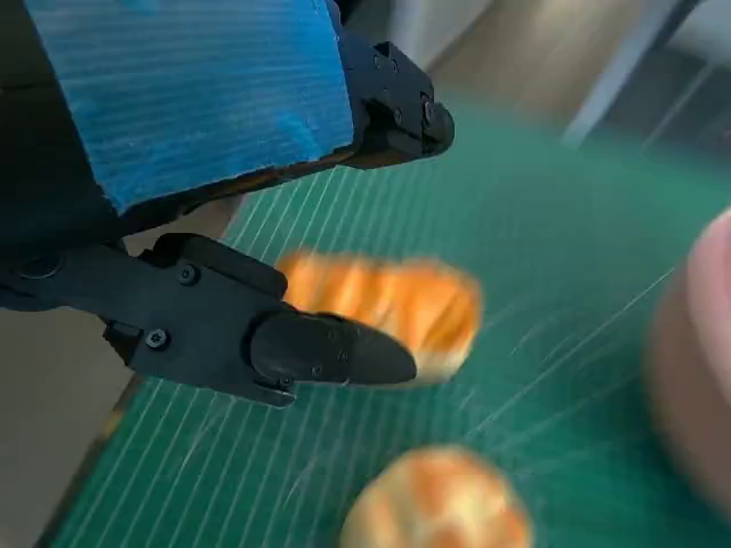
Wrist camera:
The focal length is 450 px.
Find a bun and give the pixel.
(440,502)
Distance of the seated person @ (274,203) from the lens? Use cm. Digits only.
Not in view
